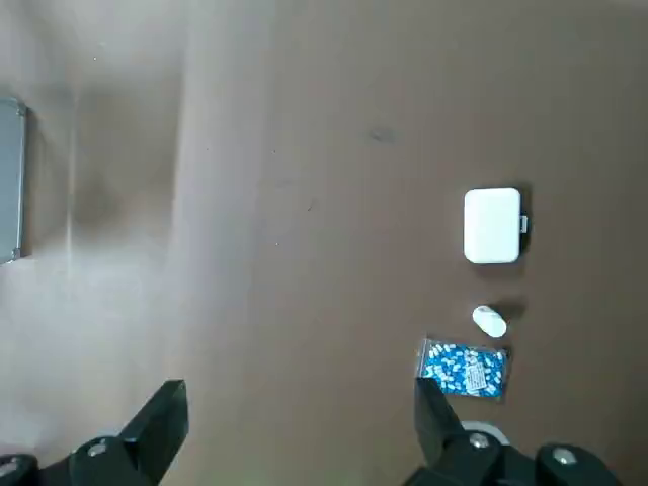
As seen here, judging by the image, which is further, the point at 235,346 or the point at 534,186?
the point at 235,346

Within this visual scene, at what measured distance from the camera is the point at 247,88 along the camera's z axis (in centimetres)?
57.8

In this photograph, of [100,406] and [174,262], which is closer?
[174,262]

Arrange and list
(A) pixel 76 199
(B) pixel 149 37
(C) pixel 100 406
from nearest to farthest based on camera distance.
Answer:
(B) pixel 149 37 < (A) pixel 76 199 < (C) pixel 100 406

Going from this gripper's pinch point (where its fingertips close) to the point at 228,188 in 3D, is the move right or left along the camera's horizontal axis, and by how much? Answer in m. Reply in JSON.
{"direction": "left", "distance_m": 0.140}

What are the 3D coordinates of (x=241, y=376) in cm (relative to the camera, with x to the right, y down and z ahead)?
(-13.8, 21.7, 64.4)

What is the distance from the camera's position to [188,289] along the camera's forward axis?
0.626 metres

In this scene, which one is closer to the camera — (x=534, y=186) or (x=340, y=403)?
(x=534, y=186)

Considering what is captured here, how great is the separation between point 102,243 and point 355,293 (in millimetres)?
410

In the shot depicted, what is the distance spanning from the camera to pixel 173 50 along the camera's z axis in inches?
22.56

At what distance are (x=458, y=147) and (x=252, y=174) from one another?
12.22 inches

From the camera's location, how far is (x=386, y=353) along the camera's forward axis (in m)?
0.630

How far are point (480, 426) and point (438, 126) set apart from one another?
0.487m

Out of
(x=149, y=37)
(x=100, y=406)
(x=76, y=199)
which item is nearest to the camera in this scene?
(x=149, y=37)

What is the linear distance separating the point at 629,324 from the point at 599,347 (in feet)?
0.186

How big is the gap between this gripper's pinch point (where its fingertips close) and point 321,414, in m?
0.544

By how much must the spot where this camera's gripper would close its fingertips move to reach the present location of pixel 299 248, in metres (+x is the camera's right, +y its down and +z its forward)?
(-0.032, -0.049, 0.455)

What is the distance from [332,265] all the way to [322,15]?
366 millimetres

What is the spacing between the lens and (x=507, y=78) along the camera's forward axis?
0.564 m

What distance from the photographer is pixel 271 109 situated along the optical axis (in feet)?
1.906

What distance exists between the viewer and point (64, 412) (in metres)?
0.664

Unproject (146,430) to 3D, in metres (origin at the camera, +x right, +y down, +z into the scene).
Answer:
(-0.050, 0.052, 0.108)

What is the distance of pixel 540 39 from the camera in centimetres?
55.6

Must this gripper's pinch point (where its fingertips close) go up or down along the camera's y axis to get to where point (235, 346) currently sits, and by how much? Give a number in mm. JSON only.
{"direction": "down", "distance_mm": 112}

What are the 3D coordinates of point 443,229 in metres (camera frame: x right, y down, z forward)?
(0.181, -0.024, 0.599)

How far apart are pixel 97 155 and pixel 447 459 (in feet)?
2.171

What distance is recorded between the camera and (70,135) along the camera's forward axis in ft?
1.957
